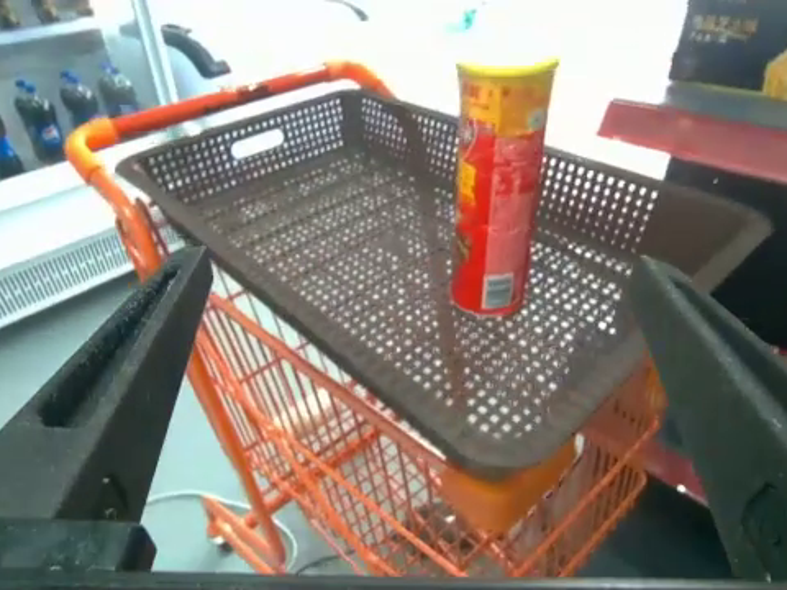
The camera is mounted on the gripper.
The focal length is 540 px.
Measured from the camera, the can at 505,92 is 0.35 m away.
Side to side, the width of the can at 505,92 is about 0.06 m.
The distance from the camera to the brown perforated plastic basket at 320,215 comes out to 0.60 m.
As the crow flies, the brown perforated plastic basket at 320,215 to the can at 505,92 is 0.29 m.
